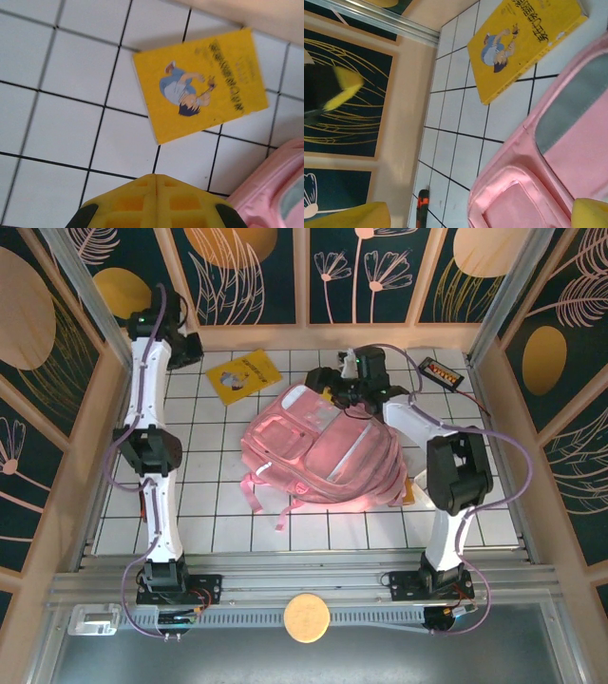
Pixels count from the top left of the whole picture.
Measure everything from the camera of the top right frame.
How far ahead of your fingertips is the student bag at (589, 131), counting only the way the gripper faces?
97 millimeters
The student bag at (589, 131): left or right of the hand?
Right
